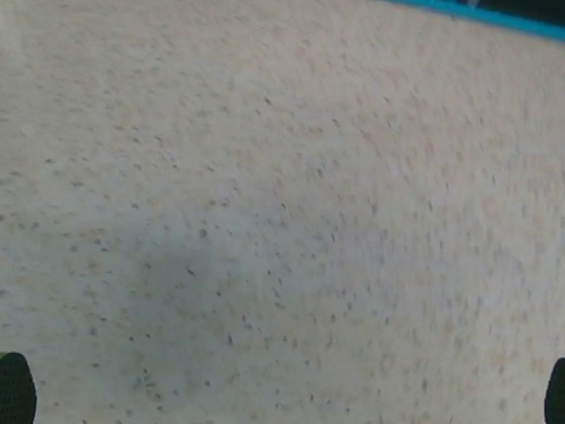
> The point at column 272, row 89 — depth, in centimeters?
I'd estimate 34.2 cm.
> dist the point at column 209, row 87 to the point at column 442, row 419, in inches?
Looks like 9.0 in.
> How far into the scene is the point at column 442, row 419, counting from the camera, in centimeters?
Roughly 23.7 cm.
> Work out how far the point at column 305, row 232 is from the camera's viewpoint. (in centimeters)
The camera is 28.2 cm from the point at column 305, row 232.
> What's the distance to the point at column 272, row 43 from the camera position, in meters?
Approximately 0.369 m.
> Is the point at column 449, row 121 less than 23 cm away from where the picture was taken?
No
